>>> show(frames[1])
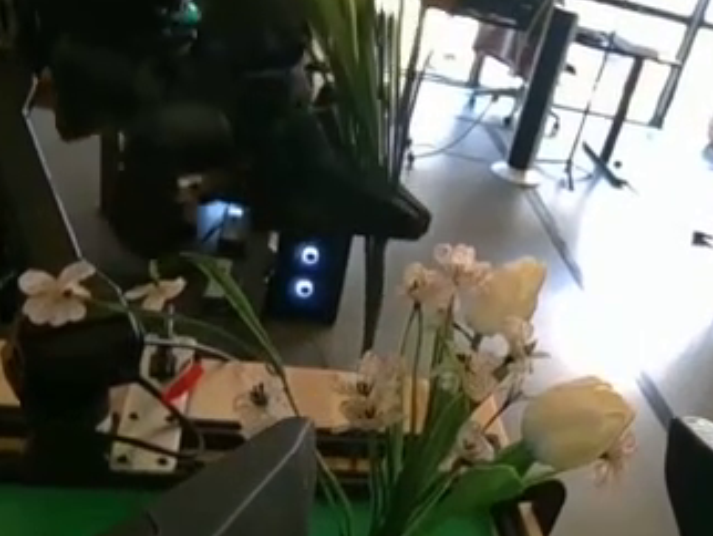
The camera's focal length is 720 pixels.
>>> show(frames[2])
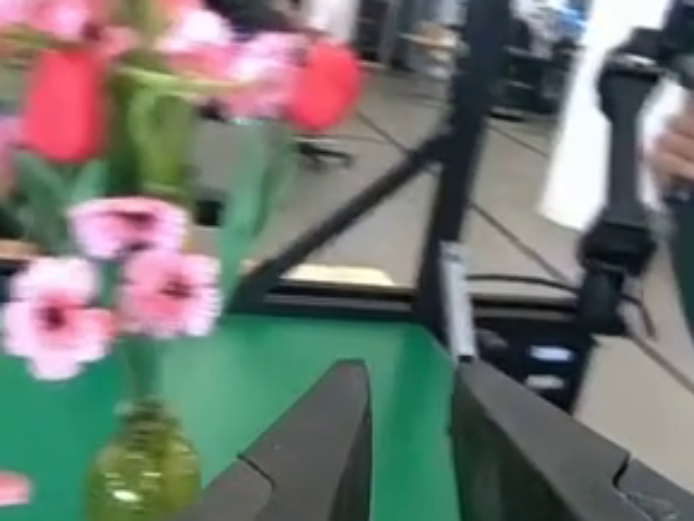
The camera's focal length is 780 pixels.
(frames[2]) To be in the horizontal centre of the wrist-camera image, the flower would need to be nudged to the right.
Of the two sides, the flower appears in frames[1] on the left.
